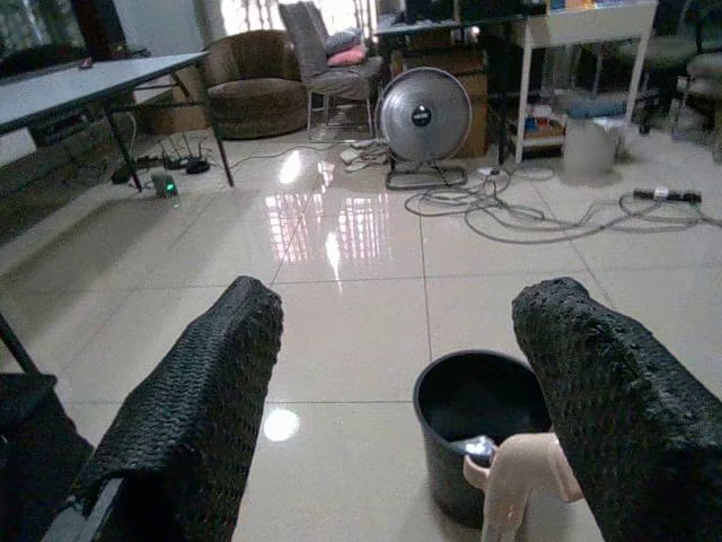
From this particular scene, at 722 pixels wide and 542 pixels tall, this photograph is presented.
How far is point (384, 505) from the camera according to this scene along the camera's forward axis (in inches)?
35.13

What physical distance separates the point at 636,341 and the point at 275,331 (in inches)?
2.69

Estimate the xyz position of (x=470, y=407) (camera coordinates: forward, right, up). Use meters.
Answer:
(0.905, 0.218, -0.274)

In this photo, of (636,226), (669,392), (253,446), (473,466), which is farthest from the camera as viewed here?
(636,226)

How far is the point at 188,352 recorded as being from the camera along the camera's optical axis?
7.0 cm

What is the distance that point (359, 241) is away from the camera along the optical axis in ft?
5.74

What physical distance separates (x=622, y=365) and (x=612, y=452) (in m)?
0.01

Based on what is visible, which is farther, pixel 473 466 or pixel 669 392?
pixel 473 466

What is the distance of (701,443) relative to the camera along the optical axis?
57 millimetres

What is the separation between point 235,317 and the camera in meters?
0.08

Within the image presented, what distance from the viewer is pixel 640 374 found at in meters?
0.07

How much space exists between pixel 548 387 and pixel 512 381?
819mm

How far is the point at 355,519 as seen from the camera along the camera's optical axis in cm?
87.7

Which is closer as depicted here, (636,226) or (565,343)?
(565,343)

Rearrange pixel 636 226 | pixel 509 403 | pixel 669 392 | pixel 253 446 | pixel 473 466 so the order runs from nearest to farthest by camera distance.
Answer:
1. pixel 669 392
2. pixel 253 446
3. pixel 473 466
4. pixel 509 403
5. pixel 636 226

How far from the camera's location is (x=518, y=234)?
166.4 centimetres

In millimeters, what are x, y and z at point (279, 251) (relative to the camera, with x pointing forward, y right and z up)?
(1755, -317, 69)

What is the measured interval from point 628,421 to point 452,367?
82.2 centimetres

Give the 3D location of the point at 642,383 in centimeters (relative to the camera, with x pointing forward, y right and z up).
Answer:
(6.4, 3.9, -1.6)

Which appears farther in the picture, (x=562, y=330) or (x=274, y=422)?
(x=274, y=422)

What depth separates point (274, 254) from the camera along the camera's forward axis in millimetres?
1744

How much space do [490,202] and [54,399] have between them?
5.264 ft

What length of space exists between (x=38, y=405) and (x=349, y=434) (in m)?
0.66
